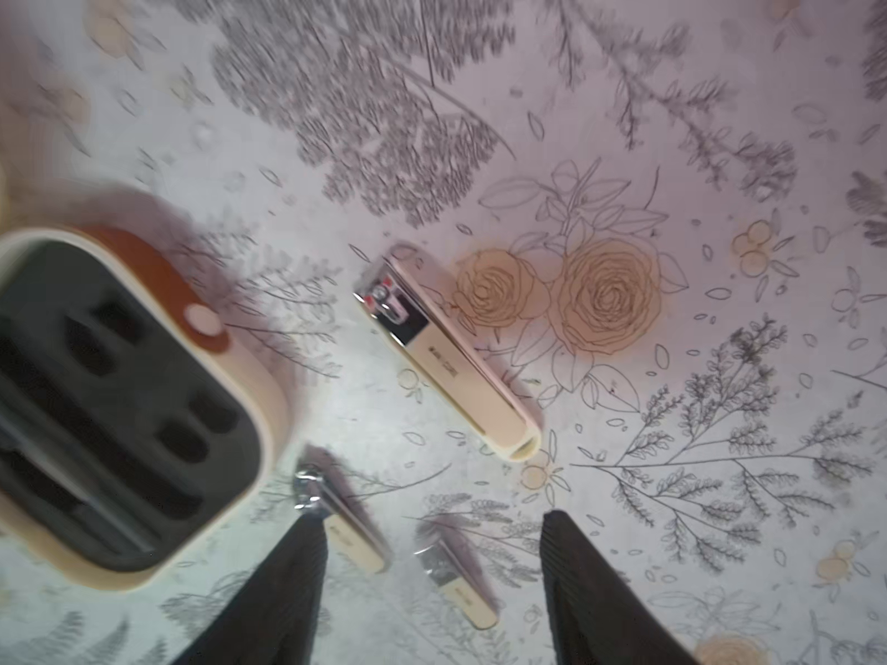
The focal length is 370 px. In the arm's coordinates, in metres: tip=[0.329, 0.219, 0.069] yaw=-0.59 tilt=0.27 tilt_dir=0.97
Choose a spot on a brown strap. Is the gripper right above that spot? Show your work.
Brown strap: at (181, 287)
Spot straight below the gripper: (432, 437)
Offset right in the picture ≈ -0.086 m
Offset up in the picture ≈ 0.056 m
Picture right, in the arm's axes = (cos(yaw), sin(yaw)) = (cos(-0.59), sin(-0.59)) = (0.831, -0.556)
Picture up, in the arm's axes = (-sin(yaw), cos(yaw)) = (0.556, 0.831)
Move = offset right × picture right + offset up × picture up = -0.086 × (0.831, -0.556) + 0.056 × (0.556, 0.831) = (-0.040, 0.094) m
Target = tip + move = (0.329, 0.219) + (-0.040, 0.094) = (0.289, 0.313) m
Length of the move = √((-0.040)² + 0.094²) = 0.102 m
Lined up (within 0.02 m)? 0.102 ≥ 0.02, so no
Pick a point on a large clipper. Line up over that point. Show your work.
Large clipper: at (451, 358)
Spot straight below the gripper: (432, 437)
Offset right in the picture ≈ 0.007 m
Offset up in the picture ≈ 0.035 m
Picture right, in the arm's axes = (cos(yaw), sin(yaw)) = (cos(-0.59), sin(-0.59)) = (0.831, -0.556)
Picture up, in the arm's axes = (-sin(yaw), cos(yaw)) = (0.556, 0.831)
Move = offset right × picture right + offset up × picture up = 0.007 × (0.831, -0.556) + 0.035 × (0.556, 0.831) = (0.025, 0.025) m
Target = tip + move = (0.329, 0.219) + (0.025, 0.025) = (0.354, 0.244) m
Length of the move = √(0.025² + 0.025²) = 0.035 m
Lined up to begin with (within 0.02 m)? 0.035 ≥ 0.02, so no
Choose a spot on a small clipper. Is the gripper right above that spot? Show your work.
Small clipper: at (347, 518)
Spot straight below the gripper: (432, 437)
Offset right in the picture ≈ -0.033 m
Offset up in the picture ≈ -0.031 m
Picture right, in the arm's axes = (cos(yaw), sin(yaw)) = (cos(-0.59), sin(-0.59)) = (0.831, -0.556)
Picture up, in the arm's axes = (-sin(yaw), cos(yaw)) = (0.556, 0.831)
Move = offset right × picture right + offset up × picture up = -0.033 × (0.831, -0.556) + (-0.031) × (0.556, 0.831) = (-0.045, -0.007) m
Target = tip + move = (0.329, 0.219) + (-0.045, -0.007) = (0.284, 0.212) m
Length of the move = √((-0.045)² + (-0.007)²) = 0.046 m
Lined up (within 0.02 m)? 0.046 ≥ 0.02, so no
